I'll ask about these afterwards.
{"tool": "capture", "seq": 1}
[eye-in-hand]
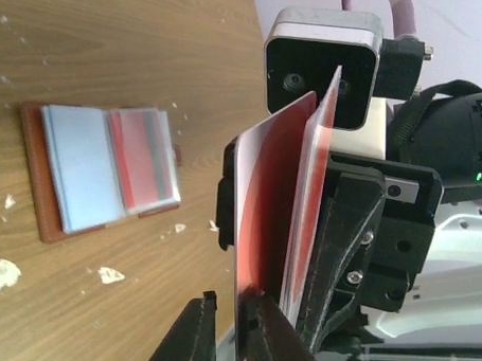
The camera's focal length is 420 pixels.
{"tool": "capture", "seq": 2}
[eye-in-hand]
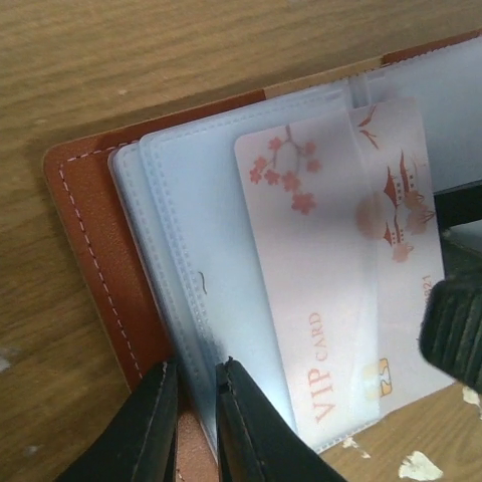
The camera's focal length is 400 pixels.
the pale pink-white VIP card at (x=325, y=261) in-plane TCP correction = right by 3.3 centimeters, up by 2.4 centimeters
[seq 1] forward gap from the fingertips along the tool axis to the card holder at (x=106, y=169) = 24.3 centimeters
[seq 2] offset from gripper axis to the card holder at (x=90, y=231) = left by 2.4 centimeters, up by 3.7 centimeters
